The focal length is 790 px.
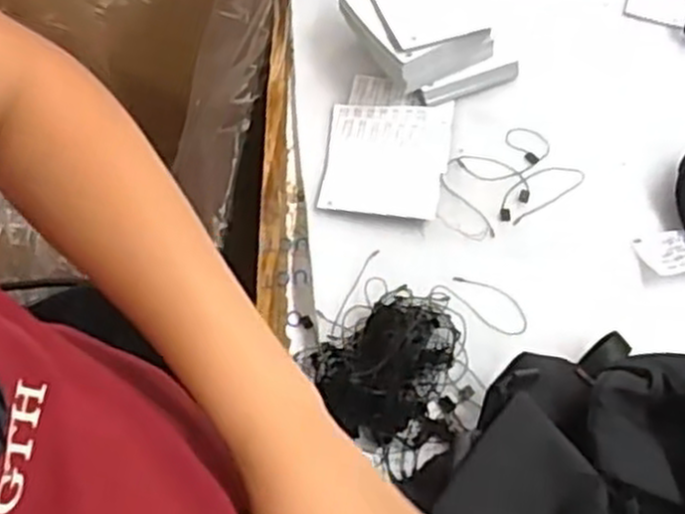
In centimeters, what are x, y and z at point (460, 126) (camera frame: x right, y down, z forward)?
(10.1, -11.4, 67.2)

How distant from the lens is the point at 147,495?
30.4cm

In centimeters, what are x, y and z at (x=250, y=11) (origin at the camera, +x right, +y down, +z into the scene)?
(-13.1, -34.9, 107.7)

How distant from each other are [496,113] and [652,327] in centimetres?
21.5

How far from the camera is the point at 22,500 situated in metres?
0.249

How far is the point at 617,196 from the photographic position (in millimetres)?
638

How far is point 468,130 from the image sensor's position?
2.190 ft

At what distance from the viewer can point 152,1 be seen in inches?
42.04

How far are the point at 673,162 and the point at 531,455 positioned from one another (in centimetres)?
32.0

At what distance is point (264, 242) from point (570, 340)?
0.782ft

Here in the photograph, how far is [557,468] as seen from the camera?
1.466 ft

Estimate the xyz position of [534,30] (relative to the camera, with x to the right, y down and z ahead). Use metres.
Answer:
(0.172, -0.205, 0.694)

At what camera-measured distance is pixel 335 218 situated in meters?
0.614

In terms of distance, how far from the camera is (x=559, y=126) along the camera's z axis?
0.669 meters

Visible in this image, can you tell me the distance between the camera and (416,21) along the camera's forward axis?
0.651m

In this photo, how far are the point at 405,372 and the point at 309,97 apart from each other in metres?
0.283

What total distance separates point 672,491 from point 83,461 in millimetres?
330

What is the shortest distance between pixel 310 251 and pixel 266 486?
10.67 inches
